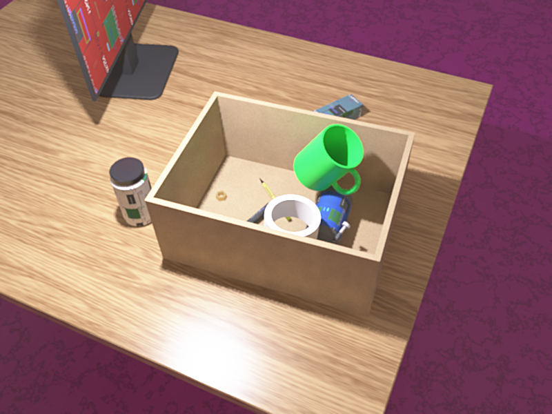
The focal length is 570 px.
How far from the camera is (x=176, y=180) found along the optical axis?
1029 mm

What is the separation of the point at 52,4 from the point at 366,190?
1.139 m

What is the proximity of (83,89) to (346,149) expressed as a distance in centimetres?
73.0

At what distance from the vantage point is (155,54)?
1485mm

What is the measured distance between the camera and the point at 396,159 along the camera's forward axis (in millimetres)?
1090

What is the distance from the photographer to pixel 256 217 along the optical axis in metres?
1.113

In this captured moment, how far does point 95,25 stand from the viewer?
1.175 meters

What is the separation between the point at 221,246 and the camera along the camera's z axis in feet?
3.209

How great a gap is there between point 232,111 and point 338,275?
0.418m

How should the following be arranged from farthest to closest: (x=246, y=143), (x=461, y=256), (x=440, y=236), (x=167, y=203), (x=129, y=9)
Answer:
(x=461, y=256) > (x=129, y=9) > (x=246, y=143) > (x=440, y=236) > (x=167, y=203)

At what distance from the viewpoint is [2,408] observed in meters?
1.644

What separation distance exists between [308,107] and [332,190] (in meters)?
0.333

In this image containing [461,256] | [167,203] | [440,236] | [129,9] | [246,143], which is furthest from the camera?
[461,256]

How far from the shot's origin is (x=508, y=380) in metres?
1.658

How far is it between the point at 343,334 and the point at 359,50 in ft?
6.639

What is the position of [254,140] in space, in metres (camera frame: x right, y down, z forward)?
(-0.044, -0.139, 1.182)

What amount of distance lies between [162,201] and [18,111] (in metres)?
0.643

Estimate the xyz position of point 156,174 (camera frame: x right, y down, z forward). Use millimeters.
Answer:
(-259, -71, 1222)

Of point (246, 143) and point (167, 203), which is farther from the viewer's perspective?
point (246, 143)

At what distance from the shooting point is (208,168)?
1172 mm

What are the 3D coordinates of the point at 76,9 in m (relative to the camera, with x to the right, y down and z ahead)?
(-0.383, -0.381, 1.089)

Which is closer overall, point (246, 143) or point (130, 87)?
point (246, 143)
